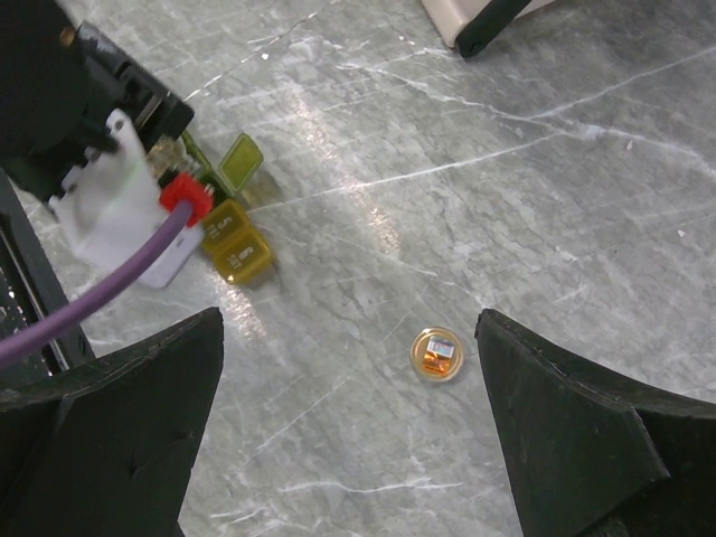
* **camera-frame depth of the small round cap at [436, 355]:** 31.4 centimetres
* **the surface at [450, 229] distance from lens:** 34.4 centimetres
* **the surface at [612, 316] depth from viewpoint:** 32.0 centimetres
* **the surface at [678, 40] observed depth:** 35.2 centimetres
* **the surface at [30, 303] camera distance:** 37.5 centimetres
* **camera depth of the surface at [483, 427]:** 31.5 centimetres
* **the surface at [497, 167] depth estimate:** 34.9 centimetres
